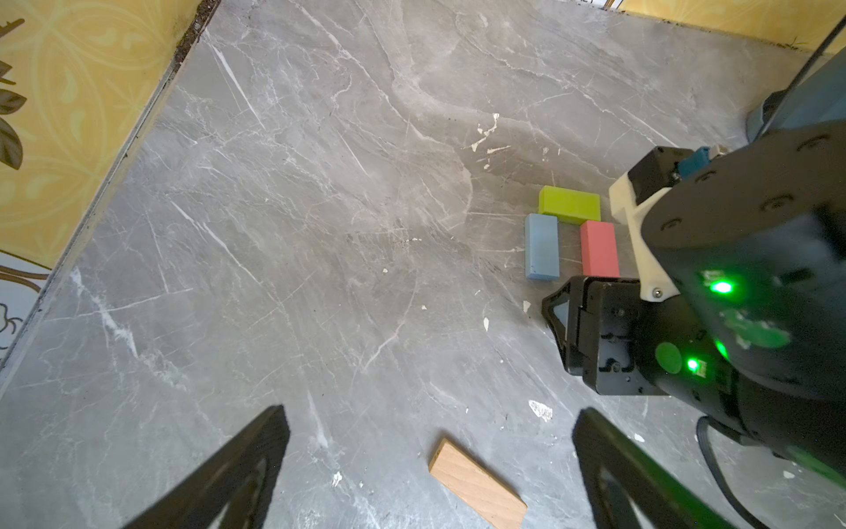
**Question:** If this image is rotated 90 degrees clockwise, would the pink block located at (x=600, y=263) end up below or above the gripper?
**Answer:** Below

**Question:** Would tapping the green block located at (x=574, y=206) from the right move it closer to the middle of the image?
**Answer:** Yes

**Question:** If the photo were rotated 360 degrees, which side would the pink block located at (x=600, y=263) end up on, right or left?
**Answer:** Right

